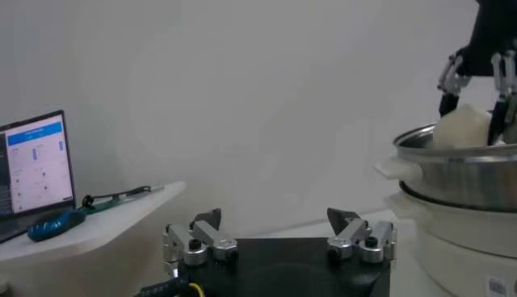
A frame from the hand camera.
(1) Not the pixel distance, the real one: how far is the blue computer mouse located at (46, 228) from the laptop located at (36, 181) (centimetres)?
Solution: It's about 35 centimeters.
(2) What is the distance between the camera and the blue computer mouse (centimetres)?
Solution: About 42 centimeters.
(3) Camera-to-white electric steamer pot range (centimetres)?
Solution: The depth is 32 centimeters.
